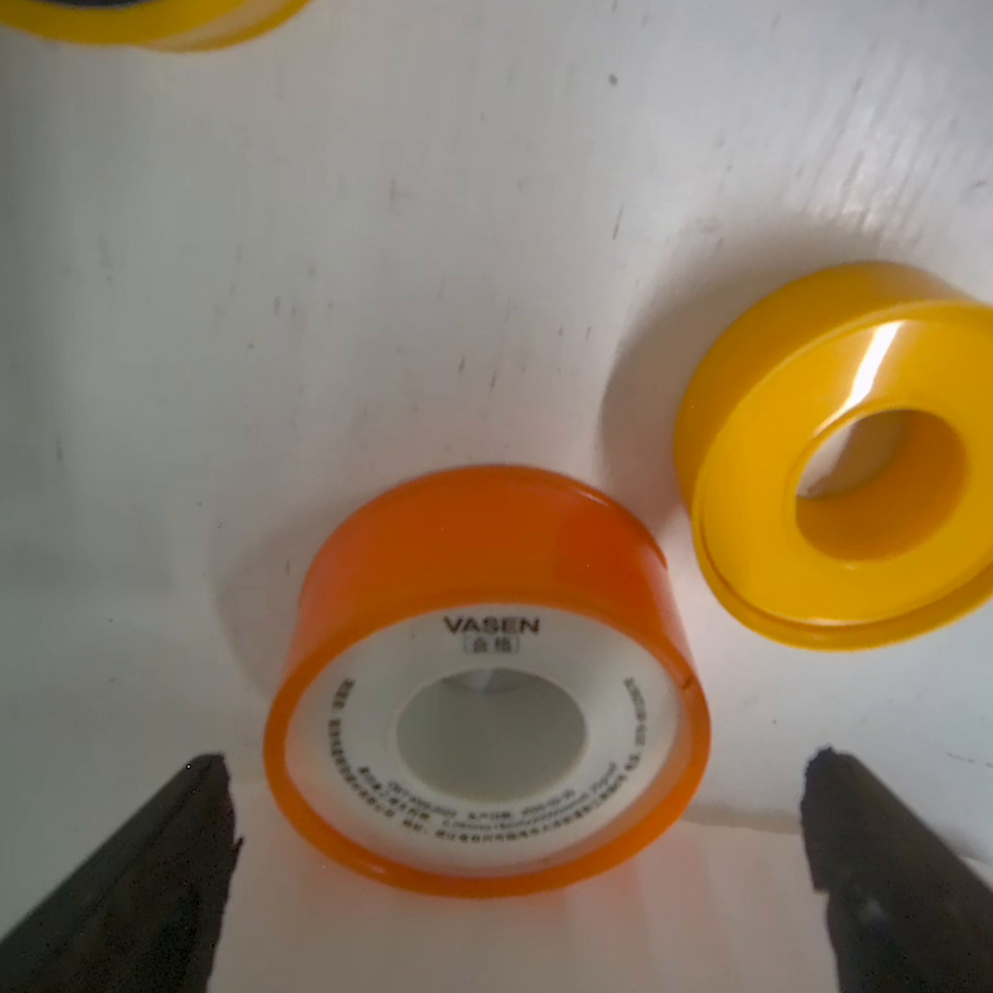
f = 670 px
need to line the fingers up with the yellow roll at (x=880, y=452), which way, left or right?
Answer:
right
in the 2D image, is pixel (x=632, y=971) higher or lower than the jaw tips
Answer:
lower
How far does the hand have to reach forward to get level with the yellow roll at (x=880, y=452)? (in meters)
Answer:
0.035 meters
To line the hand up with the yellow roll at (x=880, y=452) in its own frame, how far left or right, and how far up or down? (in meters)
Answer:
0.057 meters to the right and 0.031 meters up
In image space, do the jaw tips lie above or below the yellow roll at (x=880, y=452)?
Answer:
below
